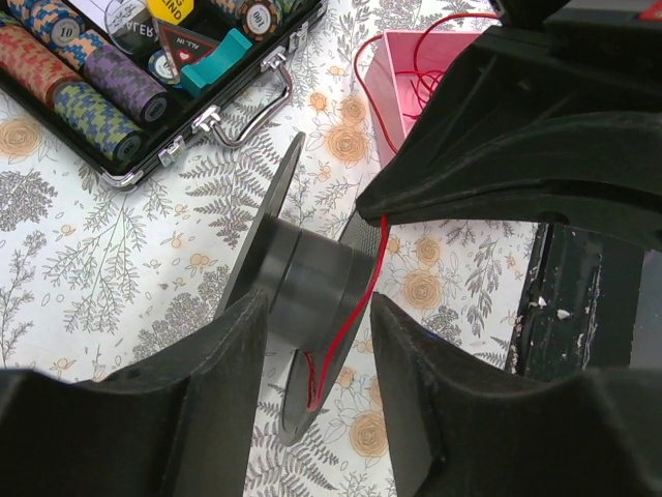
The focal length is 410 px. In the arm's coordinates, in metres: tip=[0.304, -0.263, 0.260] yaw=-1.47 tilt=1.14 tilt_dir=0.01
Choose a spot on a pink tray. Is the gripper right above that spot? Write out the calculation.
Pink tray: at (391, 92)
Spot straight below the gripper: (288, 325)
Error right in the image ≈ 0.097 m
Error up in the image ≈ 0.222 m
Image right, in the arm's axes = (cos(yaw), sin(yaw)) = (cos(-1.47), sin(-1.47)) = (0.101, -0.995)
Image up, in the arm's axes = (-sin(yaw), cos(yaw)) = (0.995, 0.101)
Move = error right * image right + error up * image up = 0.097 * (0.101, -0.995) + 0.222 * (0.995, 0.101) = (0.231, -0.074) m
Goal = tip + move = (0.304, -0.263) + (0.231, -0.074) = (0.535, -0.337) m
Length of the move = sqrt(0.231^2 + (-0.074)^2) = 0.243 m
Lined up (within 0.02 m)? 0.243 >= 0.02, so no
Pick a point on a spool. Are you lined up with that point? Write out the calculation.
Spool: at (313, 276)
Spot straight below the gripper: (288, 325)
Error right in the image ≈ 0.014 m
Error up in the image ≈ 0.029 m
Image right, in the arm's axes = (cos(yaw), sin(yaw)) = (cos(-1.47), sin(-1.47)) = (0.101, -0.995)
Image up, in the arm's axes = (-sin(yaw), cos(yaw)) = (0.995, 0.101)
Move = error right * image right + error up * image up = 0.014 * (0.101, -0.995) + 0.029 * (0.995, 0.101) = (0.030, -0.011) m
Goal = tip + move = (0.304, -0.263) + (0.030, -0.011) = (0.334, -0.274) m
Length of the move = sqrt(0.030^2 + (-0.011)^2) = 0.032 m
Lined up (within 0.02 m)? 0.032 >= 0.02, so no
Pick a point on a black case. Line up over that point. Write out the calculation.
Black case: at (197, 114)
Spot straight below the gripper: (288, 325)
Error right in the image ≈ -0.081 m
Error up in the image ≈ 0.195 m
Image right, in the arm's axes = (cos(yaw), sin(yaw)) = (cos(-1.47), sin(-1.47)) = (0.101, -0.995)
Image up, in the arm's axes = (-sin(yaw), cos(yaw)) = (0.995, 0.101)
Move = error right * image right + error up * image up = -0.081 * (0.101, -0.995) + 0.195 * (0.995, 0.101) = (0.186, 0.100) m
Goal = tip + move = (0.304, -0.263) + (0.186, 0.100) = (0.490, -0.163) m
Length of the move = sqrt(0.186^2 + 0.100^2) = 0.211 m
Lined up already (within 0.02 m)? 0.211 >= 0.02, so no
